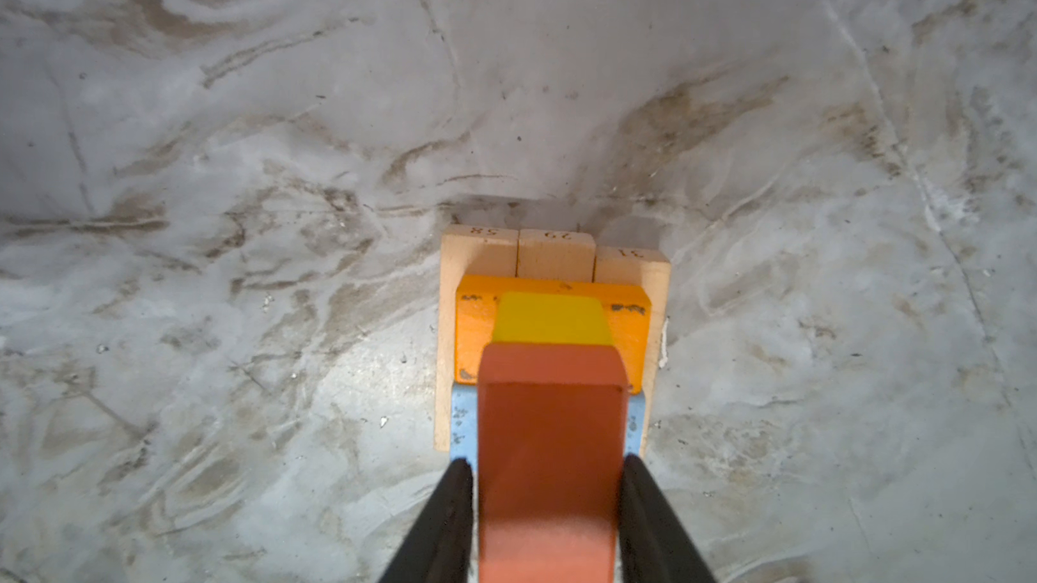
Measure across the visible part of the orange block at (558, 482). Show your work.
True size ≈ 2.8 cm
Edge pixels: (479, 482), (618, 482)
Size in the image = 618 − 479 = 139 px
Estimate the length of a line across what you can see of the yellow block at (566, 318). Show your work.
True size ≈ 2.7 cm
Edge pixels: (496, 316), (606, 320)
Size in the image = √((606 − 496)² + (320 − 316)²) = 110 px
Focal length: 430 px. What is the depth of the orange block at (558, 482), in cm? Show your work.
Distance = focal length × true size / size in the image = 430 × 2.8 / 139 = 8.7 cm
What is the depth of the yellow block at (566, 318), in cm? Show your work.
Distance = focal length × true size / size in the image = 430 × 2.7 / 110 = 10.6 cm
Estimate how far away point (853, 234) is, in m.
0.153
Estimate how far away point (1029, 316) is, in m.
0.162
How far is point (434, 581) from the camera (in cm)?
6.5
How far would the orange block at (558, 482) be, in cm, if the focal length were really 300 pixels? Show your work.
Distance = focal length × true size / size in the image = 300 × 2.8 / 139 = 6.0 cm
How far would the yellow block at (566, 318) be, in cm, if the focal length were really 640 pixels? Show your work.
Distance = focal length × true size / size in the image = 640 × 2.7 / 110 = 15.7 cm
